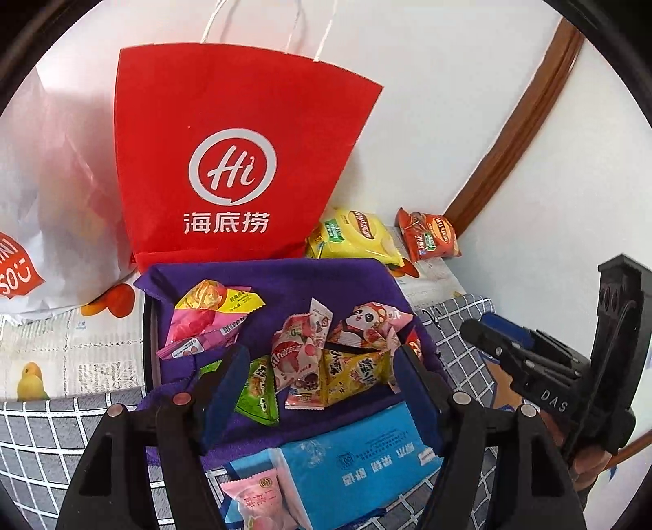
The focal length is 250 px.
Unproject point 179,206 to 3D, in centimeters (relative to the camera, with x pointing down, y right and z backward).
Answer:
(-7.7, -14.0, -21.2)

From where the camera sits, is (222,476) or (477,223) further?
(477,223)

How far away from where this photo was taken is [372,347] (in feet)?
0.885

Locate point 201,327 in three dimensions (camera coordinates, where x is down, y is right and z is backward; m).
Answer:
(0.038, -0.104, -0.199)

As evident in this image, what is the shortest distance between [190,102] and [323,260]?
0.847 feet

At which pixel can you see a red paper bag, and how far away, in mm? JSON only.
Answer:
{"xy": [228, 163], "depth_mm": 198}

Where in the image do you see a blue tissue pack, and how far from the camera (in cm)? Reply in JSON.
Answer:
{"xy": [358, 460], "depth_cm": 16.9}

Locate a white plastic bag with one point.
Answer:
(49, 183)

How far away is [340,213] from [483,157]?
419 millimetres

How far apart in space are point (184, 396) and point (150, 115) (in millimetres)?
198

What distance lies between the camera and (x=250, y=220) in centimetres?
26.2

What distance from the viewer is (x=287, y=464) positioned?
0.511 feet

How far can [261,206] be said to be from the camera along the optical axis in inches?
9.96

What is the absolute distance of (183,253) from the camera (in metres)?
0.259

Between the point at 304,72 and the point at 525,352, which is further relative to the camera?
the point at 304,72

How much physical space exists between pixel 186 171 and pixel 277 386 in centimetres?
22.6

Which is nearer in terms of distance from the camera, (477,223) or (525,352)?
(525,352)

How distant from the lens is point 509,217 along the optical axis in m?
0.479

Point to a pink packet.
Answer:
(256, 501)

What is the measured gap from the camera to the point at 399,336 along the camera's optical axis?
1.022 feet

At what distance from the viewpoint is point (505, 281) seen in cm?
51.5
